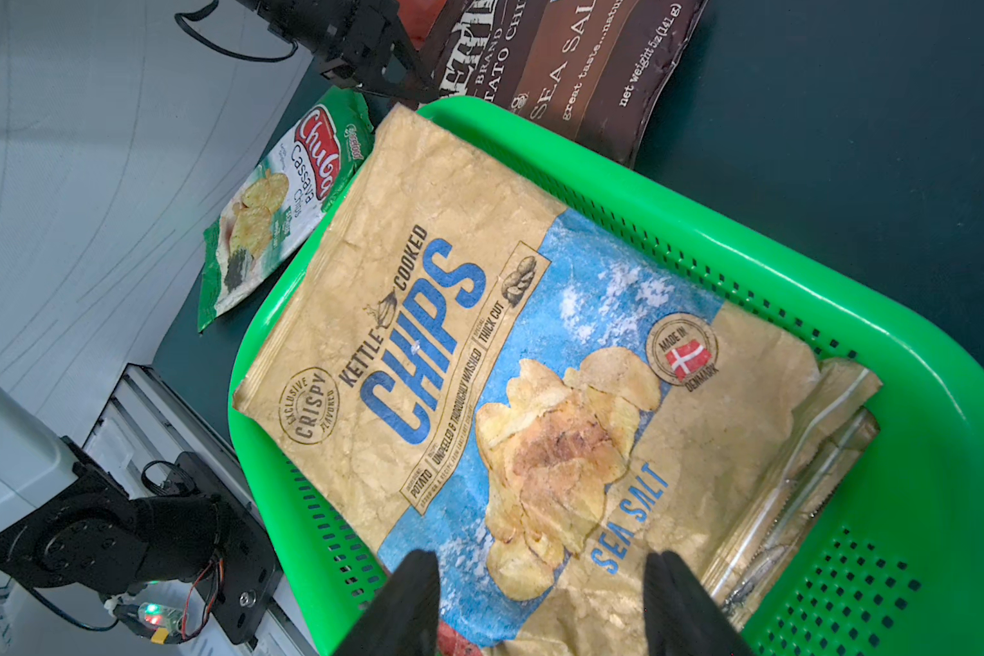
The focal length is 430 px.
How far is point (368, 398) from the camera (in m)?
0.268
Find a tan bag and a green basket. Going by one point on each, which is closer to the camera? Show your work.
Tan bag: at (537, 413), depth ≈ 22.3 cm
Green basket: at (885, 625), depth ≈ 14.9 cm
Comparison: 14.9 < 22.3
Closer to the camera: green basket
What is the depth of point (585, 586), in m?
0.205
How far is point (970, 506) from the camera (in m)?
0.140
